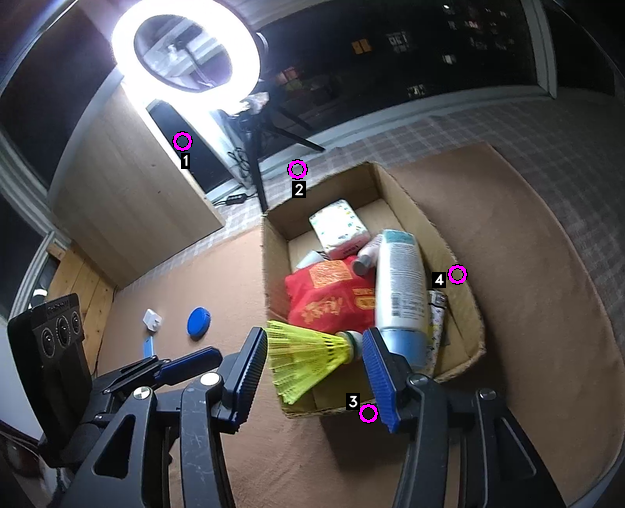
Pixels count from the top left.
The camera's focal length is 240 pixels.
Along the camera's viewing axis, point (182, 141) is 0.445m out.
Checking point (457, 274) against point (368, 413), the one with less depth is point (457, 274).
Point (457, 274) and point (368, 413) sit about 0.145m from each other.
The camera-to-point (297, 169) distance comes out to 0.478m.
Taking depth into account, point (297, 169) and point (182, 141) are 0.289m apart.
